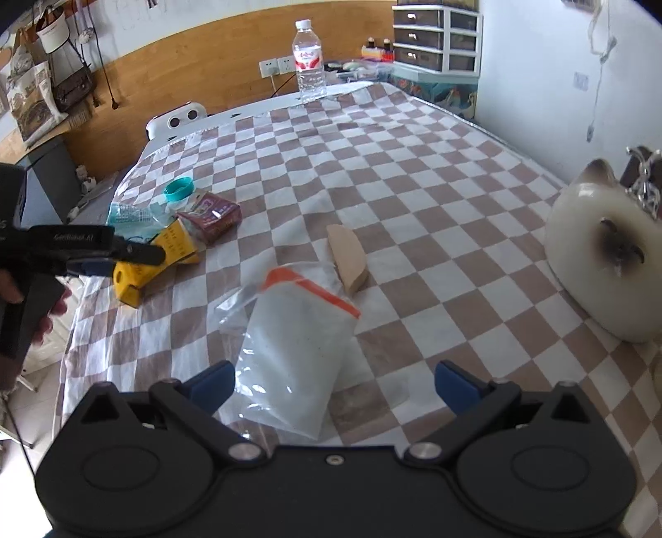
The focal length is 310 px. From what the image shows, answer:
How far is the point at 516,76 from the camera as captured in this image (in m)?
0.772

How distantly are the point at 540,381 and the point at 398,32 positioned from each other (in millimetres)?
1359

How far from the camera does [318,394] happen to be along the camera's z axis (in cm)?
18.8

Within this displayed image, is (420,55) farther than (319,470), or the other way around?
(420,55)

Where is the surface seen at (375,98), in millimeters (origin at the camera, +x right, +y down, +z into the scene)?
(83, -415, 585)

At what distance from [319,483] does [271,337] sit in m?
0.145

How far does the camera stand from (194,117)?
0.875 m

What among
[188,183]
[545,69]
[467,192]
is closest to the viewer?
[467,192]

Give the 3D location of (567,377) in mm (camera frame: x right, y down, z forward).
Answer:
(176, 69, 181)

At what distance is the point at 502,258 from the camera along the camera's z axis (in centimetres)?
26.7

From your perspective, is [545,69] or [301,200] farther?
[545,69]

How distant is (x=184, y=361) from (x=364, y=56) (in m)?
1.548

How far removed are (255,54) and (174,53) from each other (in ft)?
1.207

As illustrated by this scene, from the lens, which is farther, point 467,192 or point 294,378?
point 467,192

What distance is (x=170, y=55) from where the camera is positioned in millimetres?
897

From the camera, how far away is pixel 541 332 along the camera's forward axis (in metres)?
0.211

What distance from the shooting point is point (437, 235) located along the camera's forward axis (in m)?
0.296

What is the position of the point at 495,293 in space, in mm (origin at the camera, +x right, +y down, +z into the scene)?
(135, 5, 241)

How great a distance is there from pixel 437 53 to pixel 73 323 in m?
1.260

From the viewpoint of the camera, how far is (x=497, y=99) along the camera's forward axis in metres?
0.921

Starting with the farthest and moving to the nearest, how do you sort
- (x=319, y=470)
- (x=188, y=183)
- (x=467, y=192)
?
(x=188, y=183), (x=467, y=192), (x=319, y=470)

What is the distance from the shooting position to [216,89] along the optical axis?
110.1 cm

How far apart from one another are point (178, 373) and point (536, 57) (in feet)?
4.030
